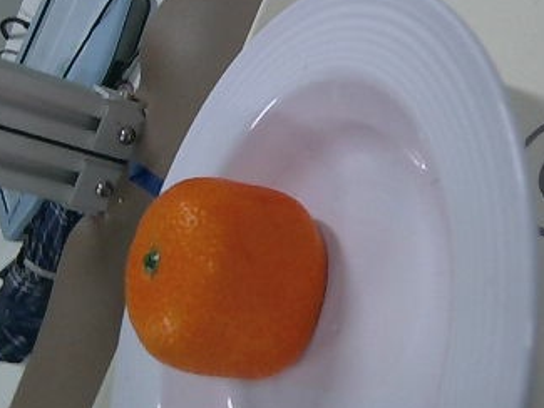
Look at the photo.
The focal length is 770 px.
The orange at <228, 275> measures 64 millimetres across.
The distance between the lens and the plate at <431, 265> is 219 millimetres.
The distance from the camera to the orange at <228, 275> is 231 millimetres.
